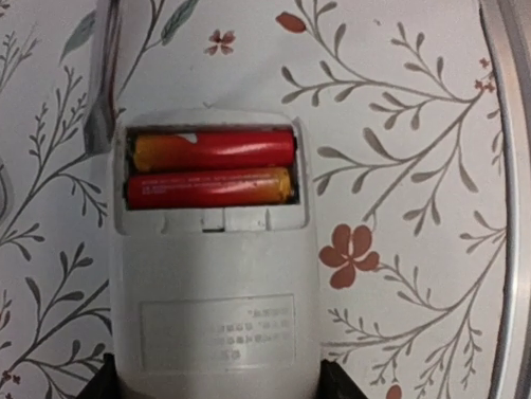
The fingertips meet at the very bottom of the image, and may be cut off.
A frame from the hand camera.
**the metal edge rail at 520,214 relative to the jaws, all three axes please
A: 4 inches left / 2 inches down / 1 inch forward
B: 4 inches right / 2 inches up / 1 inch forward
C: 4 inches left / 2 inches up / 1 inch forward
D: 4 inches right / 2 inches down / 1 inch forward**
B

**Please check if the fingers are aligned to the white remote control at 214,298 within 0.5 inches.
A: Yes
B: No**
B

